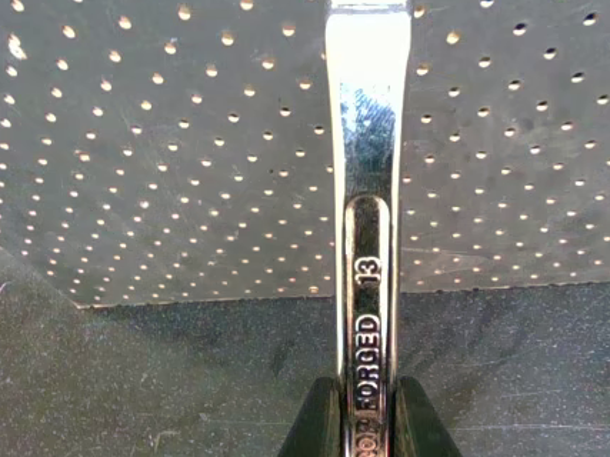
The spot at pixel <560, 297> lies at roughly 30.1 cm from the camera.
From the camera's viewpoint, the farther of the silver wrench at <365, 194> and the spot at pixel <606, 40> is the spot at pixel <606, 40>.
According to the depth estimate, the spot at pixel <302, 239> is 29.9 cm from the camera.
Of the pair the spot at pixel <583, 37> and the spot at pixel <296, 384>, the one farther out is the spot at pixel <296, 384>.
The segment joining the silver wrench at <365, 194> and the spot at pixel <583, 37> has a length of 15.7 cm.
